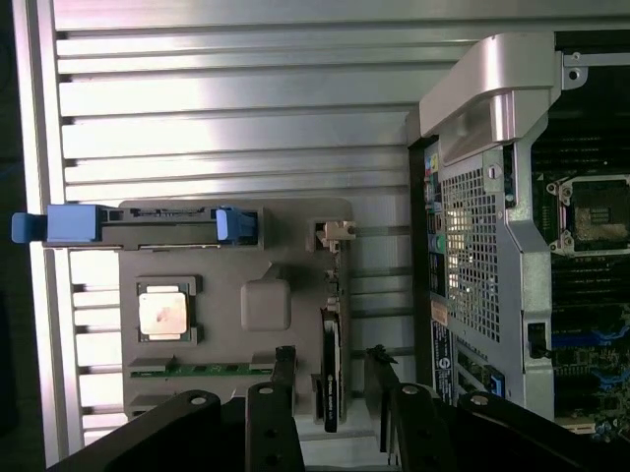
(1) Distance of pixel x=223, y=226 from the lens? Use a full sentence.
Solution: The range from the camera to pixel x=223, y=226 is 21 cm.
(2) Distance of the gpu at pixel x=331, y=370 from the lens? Use a full sentence.
Solution: The range from the camera to the gpu at pixel x=331, y=370 is 30 cm.
(3) Distance of pixel x=289, y=439 from the lens? Use a full sentence.
Solution: The range from the camera to pixel x=289, y=439 is 8 cm.
(4) Distance of pixel x=430, y=64 from the lens? Use a full sentence.
Solution: The range from the camera to pixel x=430, y=64 is 37 cm.
(5) Distance of pixel x=356, y=378 from the lens? Use a full sentence.
Solution: The range from the camera to pixel x=356, y=378 is 38 cm.
(6) Distance of pixel x=452, y=358 from the lens? Use a full sentence.
Solution: The range from the camera to pixel x=452, y=358 is 36 cm.
(7) How far is pixel x=289, y=439 from the gpu at pixel x=331, y=370? Use a full sentence.
Solution: In the real scene, pixel x=289, y=439 and the gpu at pixel x=331, y=370 are separated by 22 cm, point to point.
(8) Please tell me the depth of pixel x=422, y=413 as seen from the camera. Use a full sentence.
Solution: From where the picture was taken, pixel x=422, y=413 is about 9 cm away.
